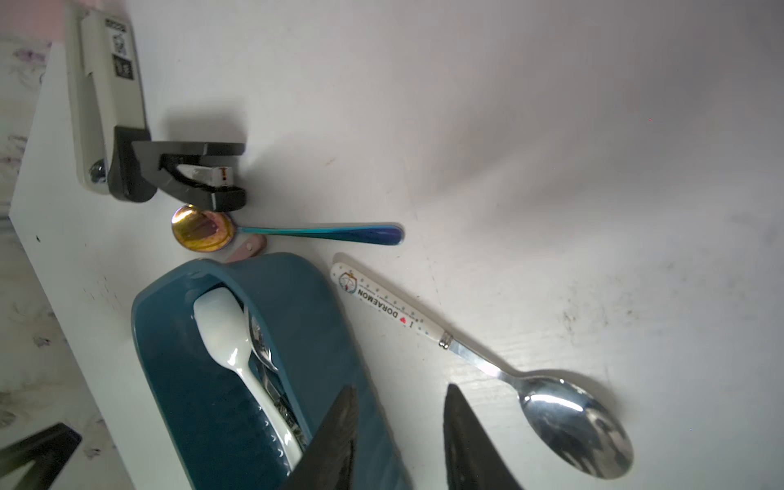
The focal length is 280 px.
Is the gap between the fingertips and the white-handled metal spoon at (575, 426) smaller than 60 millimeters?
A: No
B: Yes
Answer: A
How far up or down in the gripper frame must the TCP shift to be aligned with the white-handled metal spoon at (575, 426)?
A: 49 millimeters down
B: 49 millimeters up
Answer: A
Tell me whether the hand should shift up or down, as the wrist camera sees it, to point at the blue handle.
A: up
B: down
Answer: A
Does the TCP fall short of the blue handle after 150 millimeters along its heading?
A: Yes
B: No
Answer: B
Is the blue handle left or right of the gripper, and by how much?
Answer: 8 millimeters to the left
